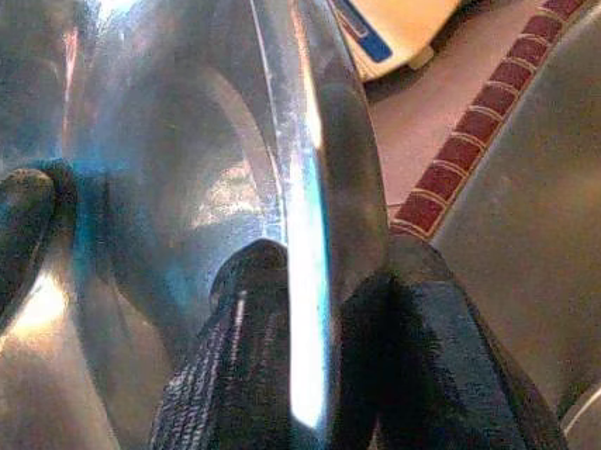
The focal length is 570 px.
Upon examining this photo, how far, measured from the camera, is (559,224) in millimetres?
289

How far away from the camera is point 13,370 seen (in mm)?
185

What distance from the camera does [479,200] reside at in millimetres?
269

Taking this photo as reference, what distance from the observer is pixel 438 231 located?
25.7cm

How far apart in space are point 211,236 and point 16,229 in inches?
3.36

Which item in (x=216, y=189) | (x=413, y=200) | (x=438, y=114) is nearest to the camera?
(x=216, y=189)

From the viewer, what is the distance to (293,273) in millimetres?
62

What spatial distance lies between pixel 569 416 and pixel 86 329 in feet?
0.721

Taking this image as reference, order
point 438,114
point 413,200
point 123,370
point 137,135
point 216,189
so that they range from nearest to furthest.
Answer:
1. point 216,189
2. point 137,135
3. point 123,370
4. point 413,200
5. point 438,114

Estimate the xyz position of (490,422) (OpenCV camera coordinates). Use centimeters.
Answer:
(2.0, 2.0, 5.8)

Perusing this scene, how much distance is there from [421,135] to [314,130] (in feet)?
0.846

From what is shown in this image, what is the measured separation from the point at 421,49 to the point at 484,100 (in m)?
0.074

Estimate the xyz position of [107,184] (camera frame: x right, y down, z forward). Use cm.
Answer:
(-6.0, -1.2, 17.3)

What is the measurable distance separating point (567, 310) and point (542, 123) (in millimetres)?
96

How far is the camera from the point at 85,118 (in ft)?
0.578

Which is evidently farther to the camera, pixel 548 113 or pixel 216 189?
pixel 548 113

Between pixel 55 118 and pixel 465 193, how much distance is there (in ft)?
0.592

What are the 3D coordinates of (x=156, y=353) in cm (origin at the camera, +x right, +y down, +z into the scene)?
(-4.3, 3.8, 16.7)

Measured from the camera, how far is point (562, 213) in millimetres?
290

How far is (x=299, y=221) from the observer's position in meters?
0.061

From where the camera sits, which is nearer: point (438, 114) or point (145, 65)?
point (145, 65)

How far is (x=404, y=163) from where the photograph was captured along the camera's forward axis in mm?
297

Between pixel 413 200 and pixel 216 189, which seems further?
pixel 413 200
